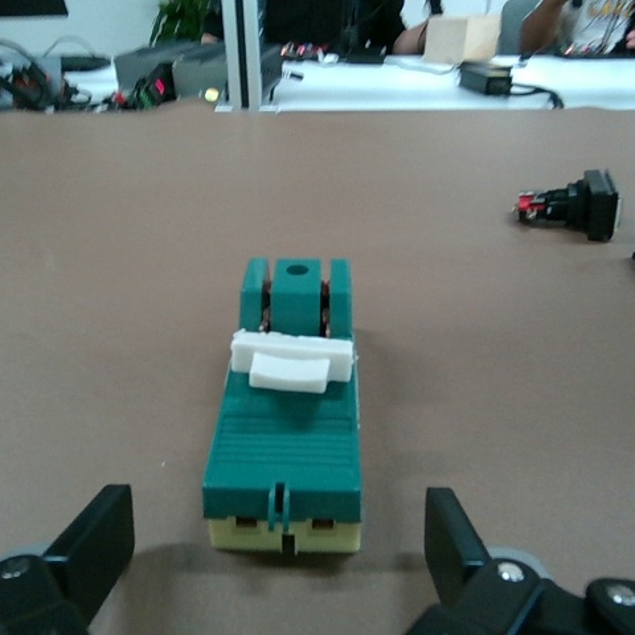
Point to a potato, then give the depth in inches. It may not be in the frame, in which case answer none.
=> none
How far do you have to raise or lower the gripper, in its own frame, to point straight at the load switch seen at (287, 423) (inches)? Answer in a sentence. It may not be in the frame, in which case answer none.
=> You need 1.3in up.
